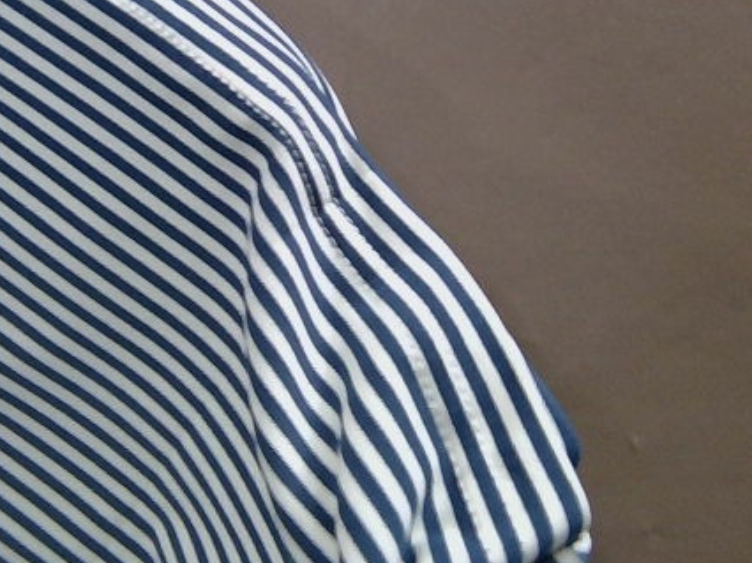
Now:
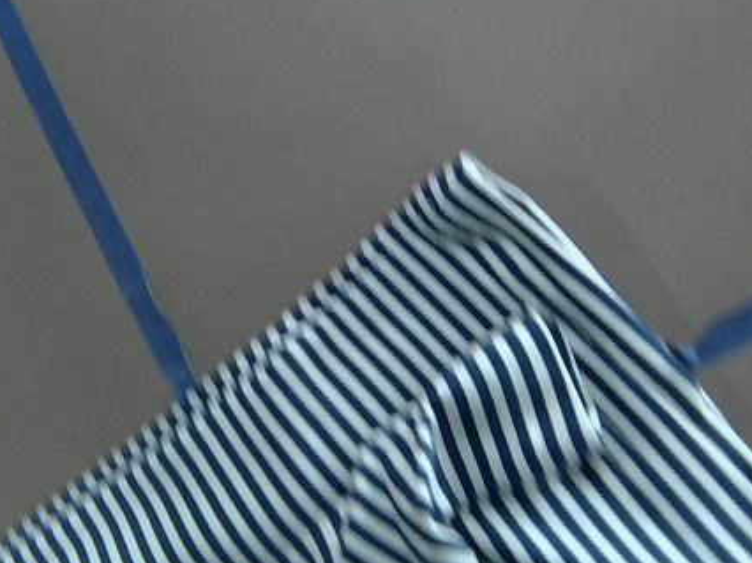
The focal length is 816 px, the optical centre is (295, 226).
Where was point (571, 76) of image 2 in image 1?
out of view
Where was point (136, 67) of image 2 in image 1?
out of view
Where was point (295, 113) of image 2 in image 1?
out of view
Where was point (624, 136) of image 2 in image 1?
out of view
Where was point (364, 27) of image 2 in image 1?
out of view
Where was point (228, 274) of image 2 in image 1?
out of view
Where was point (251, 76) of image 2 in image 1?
out of view
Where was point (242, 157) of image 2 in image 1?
out of view
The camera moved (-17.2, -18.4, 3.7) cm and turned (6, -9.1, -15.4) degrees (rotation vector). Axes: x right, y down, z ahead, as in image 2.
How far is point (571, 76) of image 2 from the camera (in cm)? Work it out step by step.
In image 1: out of view, so can't triangulate
Estimated depth ≈ 23.2 cm
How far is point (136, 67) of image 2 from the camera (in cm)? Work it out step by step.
In image 1: out of view, so can't triangulate
Estimated depth ≈ 26.1 cm
